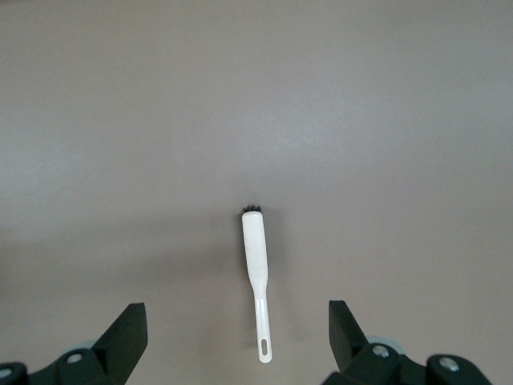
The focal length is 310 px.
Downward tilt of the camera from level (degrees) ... 85 degrees
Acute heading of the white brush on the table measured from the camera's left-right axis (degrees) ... 84 degrees
